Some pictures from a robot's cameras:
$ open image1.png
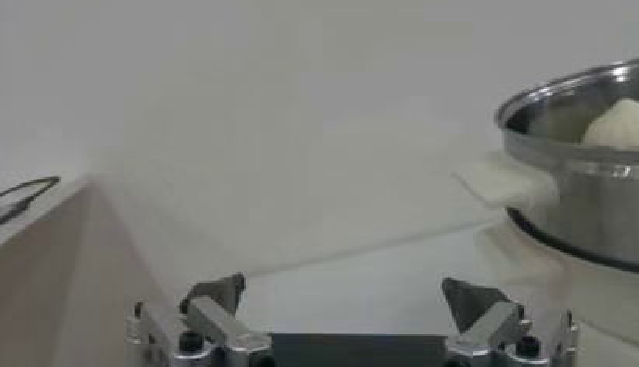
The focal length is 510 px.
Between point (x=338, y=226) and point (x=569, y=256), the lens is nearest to point (x=569, y=256).
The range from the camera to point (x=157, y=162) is 27.7 inches.
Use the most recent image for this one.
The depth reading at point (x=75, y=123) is 27.1 inches.
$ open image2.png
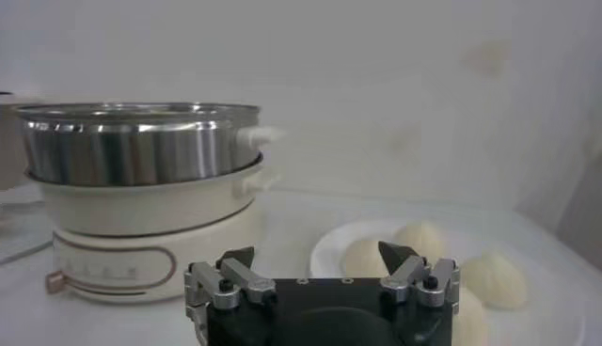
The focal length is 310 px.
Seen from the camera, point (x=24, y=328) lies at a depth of 13.1 inches.
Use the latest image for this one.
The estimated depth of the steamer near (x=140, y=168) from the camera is 12.4 inches.
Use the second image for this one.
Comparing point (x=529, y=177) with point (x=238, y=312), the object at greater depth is point (x=529, y=177).
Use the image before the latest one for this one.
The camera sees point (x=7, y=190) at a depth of 26.6 inches.
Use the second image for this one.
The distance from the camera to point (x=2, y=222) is 22.3 inches.
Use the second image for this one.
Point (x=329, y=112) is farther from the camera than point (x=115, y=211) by 15.1 inches.
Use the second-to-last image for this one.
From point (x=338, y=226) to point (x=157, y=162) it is 10.4 inches.
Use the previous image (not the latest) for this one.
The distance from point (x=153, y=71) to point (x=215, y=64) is 3.3 inches.
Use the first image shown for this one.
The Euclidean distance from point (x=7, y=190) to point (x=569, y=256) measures 26.5 inches.
